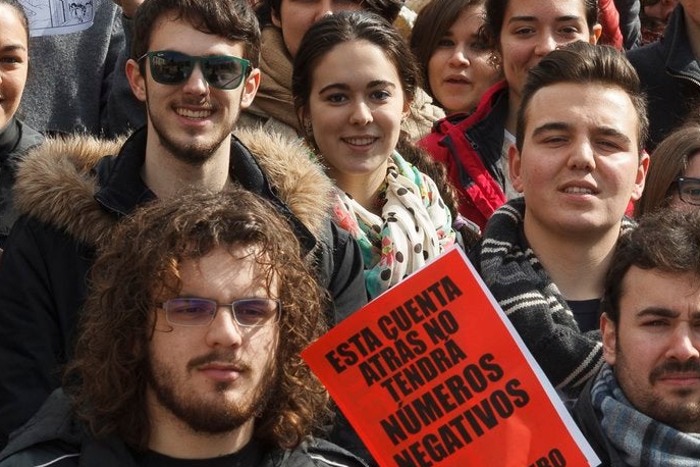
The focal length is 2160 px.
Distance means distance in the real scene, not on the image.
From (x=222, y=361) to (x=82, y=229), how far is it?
0.99m

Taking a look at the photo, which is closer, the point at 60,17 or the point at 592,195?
the point at 592,195

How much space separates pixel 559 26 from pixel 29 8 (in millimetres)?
1565

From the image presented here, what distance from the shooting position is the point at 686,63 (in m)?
6.62

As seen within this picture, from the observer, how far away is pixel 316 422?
432cm

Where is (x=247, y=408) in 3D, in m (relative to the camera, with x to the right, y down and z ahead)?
(-0.19, 0.33, 4.08)

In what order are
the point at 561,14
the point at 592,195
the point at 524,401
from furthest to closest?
the point at 561,14, the point at 592,195, the point at 524,401

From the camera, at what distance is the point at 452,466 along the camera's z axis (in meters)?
3.96

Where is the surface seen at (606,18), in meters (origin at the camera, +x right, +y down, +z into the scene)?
(0.85, -0.71, 7.10)

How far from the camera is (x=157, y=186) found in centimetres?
508

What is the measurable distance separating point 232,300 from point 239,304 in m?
0.02

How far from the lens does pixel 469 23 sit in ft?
21.9

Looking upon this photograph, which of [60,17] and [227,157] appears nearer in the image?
[227,157]

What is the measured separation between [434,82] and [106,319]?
8.70ft

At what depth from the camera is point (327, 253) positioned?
5.08 metres

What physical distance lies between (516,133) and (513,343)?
1.70m

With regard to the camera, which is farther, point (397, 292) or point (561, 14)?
point (561, 14)

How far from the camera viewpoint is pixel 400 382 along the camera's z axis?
4.01m

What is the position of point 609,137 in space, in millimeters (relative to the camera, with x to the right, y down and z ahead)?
(604, -224, 5006)

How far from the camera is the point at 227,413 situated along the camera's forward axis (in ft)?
13.4

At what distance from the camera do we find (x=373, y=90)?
567 cm

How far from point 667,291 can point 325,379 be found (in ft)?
2.44

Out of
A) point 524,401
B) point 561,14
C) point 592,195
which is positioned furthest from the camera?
point 561,14
